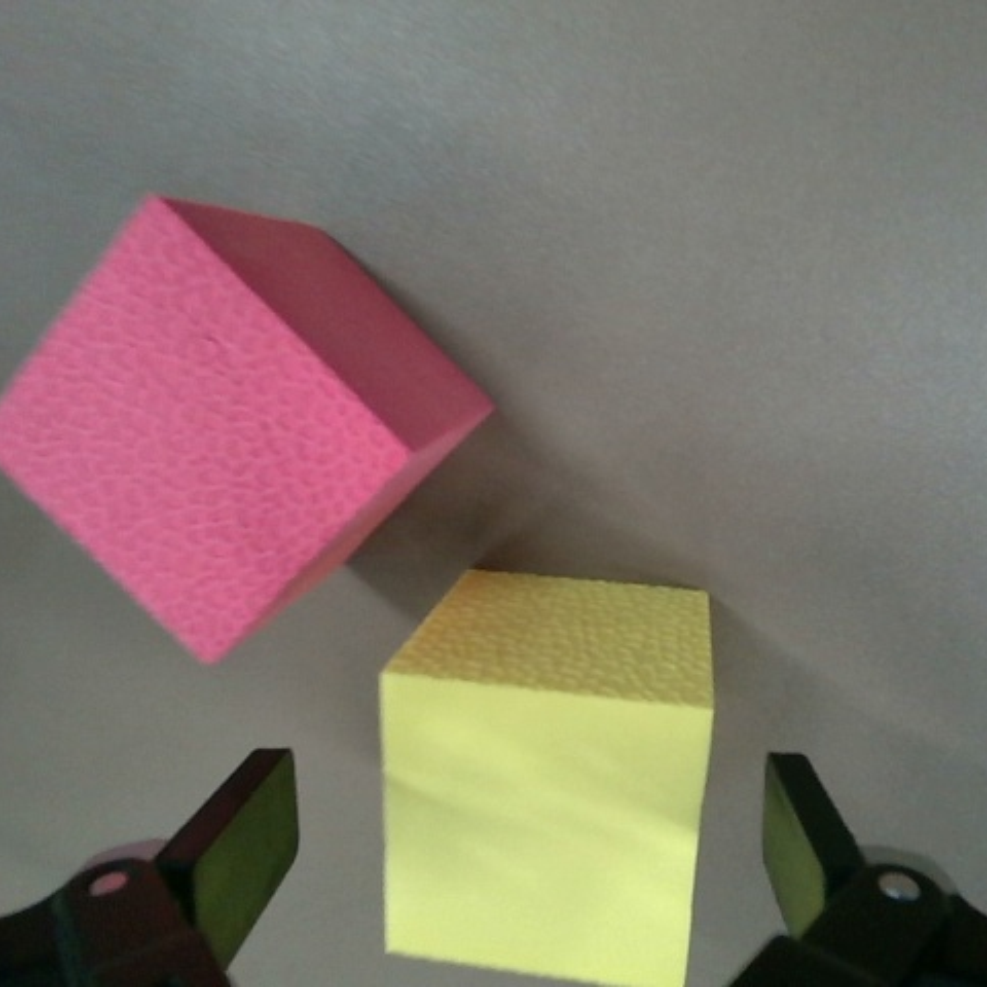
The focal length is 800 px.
1. Counting the yellow block @ (547,704) and the pink-red block @ (229,406), how many lie further left in the image than the pink-red block @ (229,406): one or none?
none
2. To stop the yellow block @ (547,704) from being pushed sideways into the pink-red block @ (229,406), which side of the yellow block @ (547,704) should a stopper go on, left or right, as the camera sees it?
left
